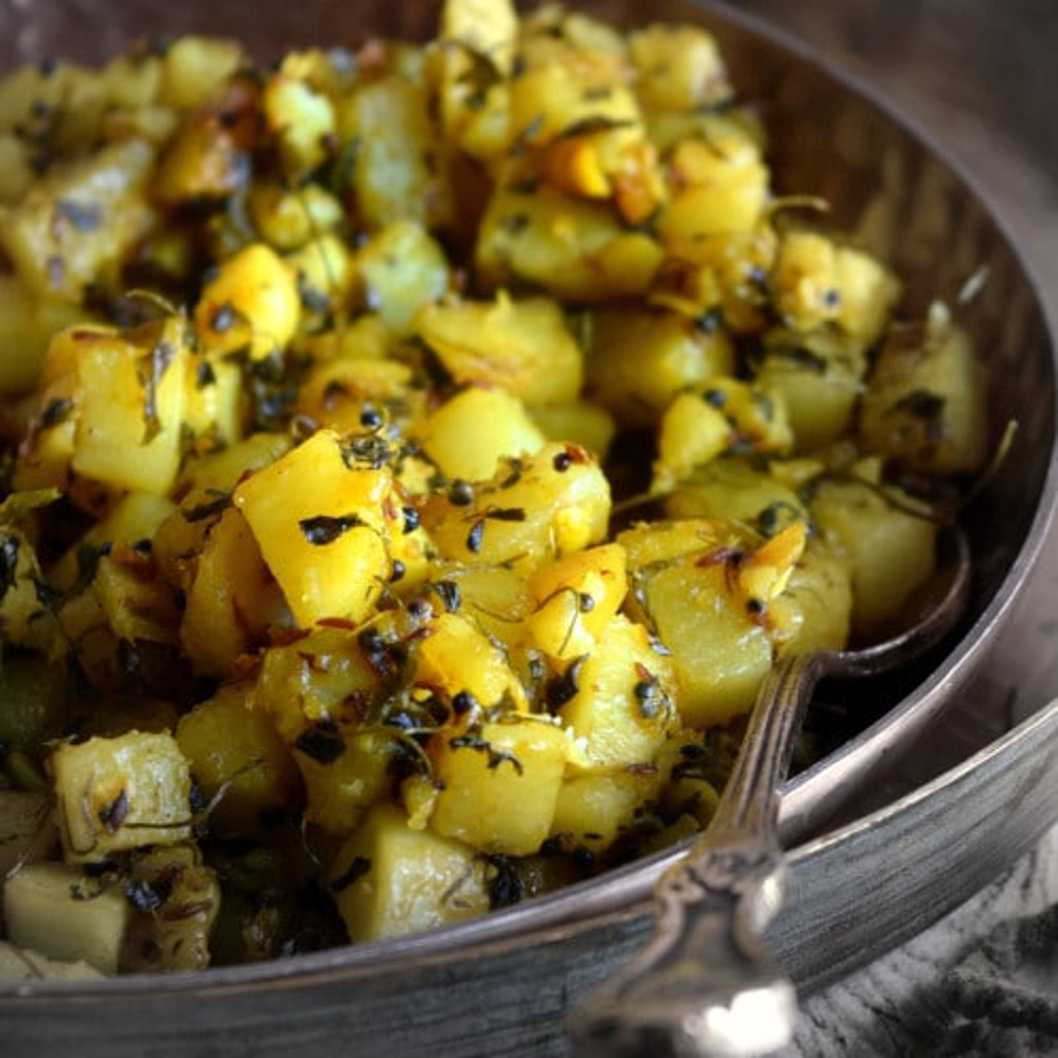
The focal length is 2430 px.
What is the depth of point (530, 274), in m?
0.315
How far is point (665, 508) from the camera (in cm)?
29.3
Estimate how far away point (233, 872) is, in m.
0.251
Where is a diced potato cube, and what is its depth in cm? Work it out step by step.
Pixel: (701, 616)
Endpoints: (671, 523), (733, 716)
Size in pixels = √((733 − 671)² + (716 − 523)²) = 203 px
True size ≈ 2.2 cm
Depth = focal length × true size / size in pixels = 2430 × 2.2 / 203 = 26.3 cm
